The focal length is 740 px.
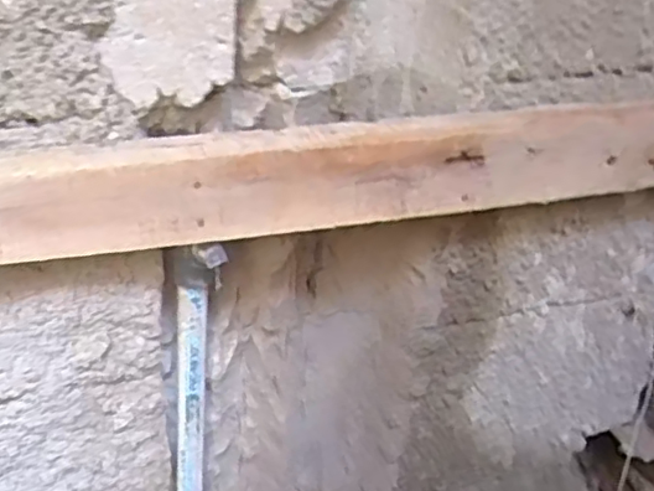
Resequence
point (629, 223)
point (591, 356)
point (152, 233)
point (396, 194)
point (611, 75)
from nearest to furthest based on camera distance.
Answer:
point (152, 233) < point (396, 194) < point (611, 75) < point (629, 223) < point (591, 356)

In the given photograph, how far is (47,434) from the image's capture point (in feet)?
1.745

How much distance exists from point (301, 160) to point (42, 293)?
192 millimetres

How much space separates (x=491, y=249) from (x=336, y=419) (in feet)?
0.715

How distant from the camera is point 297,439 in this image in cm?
67.8

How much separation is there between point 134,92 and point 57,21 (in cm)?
6.1

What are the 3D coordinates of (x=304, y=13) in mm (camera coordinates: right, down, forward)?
(-15, -142, 461)

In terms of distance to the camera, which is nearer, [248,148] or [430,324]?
[248,148]

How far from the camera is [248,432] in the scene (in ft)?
2.181

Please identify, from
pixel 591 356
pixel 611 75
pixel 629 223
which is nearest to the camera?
pixel 611 75

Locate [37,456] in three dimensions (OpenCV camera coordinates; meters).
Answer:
(-0.220, 0.161, 0.539)

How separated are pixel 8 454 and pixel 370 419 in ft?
1.065

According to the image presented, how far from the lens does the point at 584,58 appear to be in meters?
0.554

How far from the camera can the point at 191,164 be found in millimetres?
434

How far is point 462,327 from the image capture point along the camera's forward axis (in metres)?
0.634

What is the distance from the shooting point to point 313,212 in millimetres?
481

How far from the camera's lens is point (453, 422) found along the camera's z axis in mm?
688

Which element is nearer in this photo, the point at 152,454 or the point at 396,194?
the point at 396,194

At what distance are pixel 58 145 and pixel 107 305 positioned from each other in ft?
0.391

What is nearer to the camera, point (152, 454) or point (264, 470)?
point (152, 454)

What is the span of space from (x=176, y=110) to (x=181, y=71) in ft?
0.123

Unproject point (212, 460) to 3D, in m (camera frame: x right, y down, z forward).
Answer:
(-0.102, 0.192, 0.649)

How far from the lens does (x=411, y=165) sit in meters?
0.489
